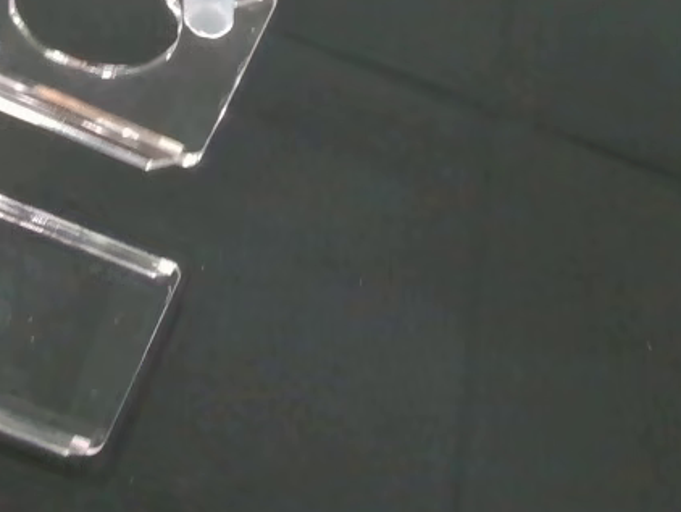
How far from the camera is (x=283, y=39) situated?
0.563 meters

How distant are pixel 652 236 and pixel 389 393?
0.688 feet

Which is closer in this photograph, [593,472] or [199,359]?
[199,359]

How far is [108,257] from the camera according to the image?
0.449 m

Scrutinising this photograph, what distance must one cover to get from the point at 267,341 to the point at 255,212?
7.2cm

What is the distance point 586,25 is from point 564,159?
0.134 m

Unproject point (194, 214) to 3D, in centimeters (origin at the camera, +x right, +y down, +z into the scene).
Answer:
(-7.1, -2.0, 47.7)

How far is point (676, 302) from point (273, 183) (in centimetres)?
23.5

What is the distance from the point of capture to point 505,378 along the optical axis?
48.5 centimetres

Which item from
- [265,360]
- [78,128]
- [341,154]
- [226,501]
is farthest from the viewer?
[341,154]

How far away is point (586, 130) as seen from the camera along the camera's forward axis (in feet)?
1.992

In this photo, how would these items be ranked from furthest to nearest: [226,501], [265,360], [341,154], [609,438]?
1. [341,154]
2. [609,438]
3. [265,360]
4. [226,501]

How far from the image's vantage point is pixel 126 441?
0.407 metres

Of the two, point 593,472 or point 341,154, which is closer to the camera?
point 593,472

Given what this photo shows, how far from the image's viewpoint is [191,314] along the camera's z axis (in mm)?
448

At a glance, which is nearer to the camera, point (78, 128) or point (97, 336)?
point (78, 128)

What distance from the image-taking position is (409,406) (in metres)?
0.459

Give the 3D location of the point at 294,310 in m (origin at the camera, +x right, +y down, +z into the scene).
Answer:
(-0.022, 0.026, 0.466)

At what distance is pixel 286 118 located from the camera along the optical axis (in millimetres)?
531

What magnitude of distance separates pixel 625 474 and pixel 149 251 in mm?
249

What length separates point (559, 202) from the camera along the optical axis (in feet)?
1.852

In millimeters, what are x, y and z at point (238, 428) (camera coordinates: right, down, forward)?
(-44, 74, 426)

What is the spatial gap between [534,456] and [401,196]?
151mm
